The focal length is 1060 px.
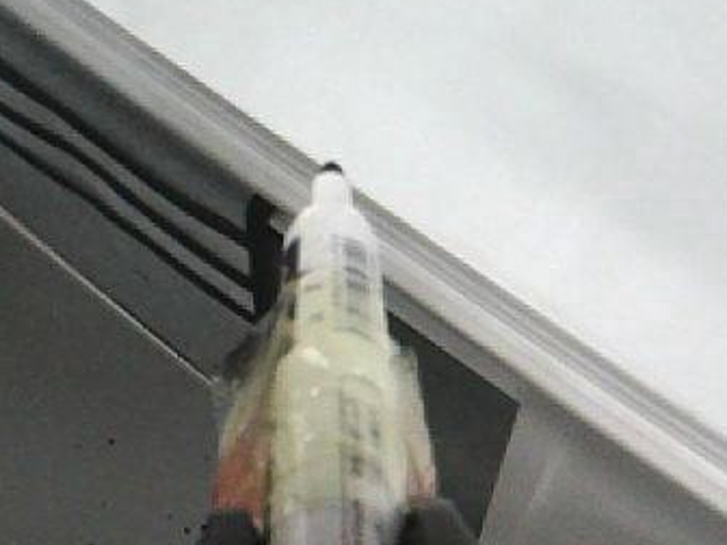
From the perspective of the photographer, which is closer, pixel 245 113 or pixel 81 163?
pixel 245 113

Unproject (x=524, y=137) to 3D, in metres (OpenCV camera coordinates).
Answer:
(0.043, -0.036, 0.283)

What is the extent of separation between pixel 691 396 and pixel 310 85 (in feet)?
0.46

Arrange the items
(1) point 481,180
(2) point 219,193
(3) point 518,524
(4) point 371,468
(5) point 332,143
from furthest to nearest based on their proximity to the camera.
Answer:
1. (3) point 518,524
2. (2) point 219,193
3. (5) point 332,143
4. (1) point 481,180
5. (4) point 371,468

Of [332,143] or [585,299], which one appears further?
[332,143]

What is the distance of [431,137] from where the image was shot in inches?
11.78

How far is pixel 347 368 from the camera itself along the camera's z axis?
5.09 inches

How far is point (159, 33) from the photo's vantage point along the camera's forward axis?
0.34 m

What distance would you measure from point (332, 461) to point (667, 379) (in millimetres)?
188

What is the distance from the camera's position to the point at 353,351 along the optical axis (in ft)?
0.44

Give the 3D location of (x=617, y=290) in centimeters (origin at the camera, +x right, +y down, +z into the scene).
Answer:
(6.7, 0.5, 28.2)

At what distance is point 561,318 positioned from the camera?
29.5cm

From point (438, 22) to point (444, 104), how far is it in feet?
0.07

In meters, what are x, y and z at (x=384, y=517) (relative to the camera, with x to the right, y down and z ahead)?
(0.002, 0.026, 0.110)

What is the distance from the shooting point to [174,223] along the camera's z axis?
52.5 cm

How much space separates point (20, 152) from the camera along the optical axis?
607mm

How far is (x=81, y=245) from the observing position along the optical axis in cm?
67.8

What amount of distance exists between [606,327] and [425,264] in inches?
2.21

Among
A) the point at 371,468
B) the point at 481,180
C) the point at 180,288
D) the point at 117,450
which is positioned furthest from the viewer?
the point at 117,450

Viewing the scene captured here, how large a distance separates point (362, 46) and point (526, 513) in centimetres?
28.0

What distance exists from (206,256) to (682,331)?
0.30 meters

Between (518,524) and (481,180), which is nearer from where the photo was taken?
(481,180)

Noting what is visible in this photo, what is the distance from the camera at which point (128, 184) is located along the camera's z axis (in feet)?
1.73
